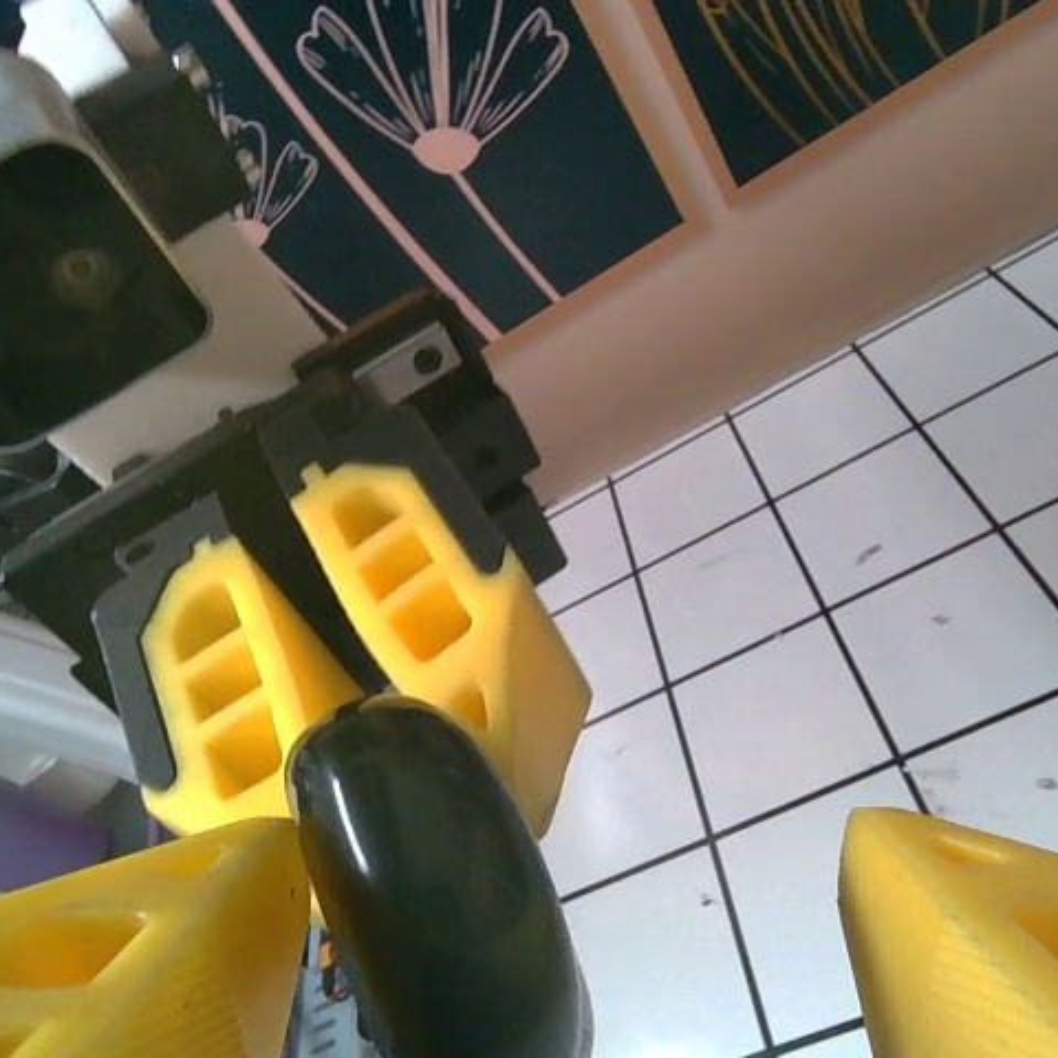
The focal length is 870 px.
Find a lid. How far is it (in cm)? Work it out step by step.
Location: (435, 882)
Edge pixels: (331, 926), (538, 857)
Span in pixels = √((538 - 331)² + (926 - 857)²) = 218 px
Real span ≈ 2.2 cm
Distance = focal length × real span / span in pixels = 870 × 2.2 / 218 = 8.8 cm
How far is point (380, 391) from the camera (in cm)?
17.0
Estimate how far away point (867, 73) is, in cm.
58.0
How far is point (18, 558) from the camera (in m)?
0.148
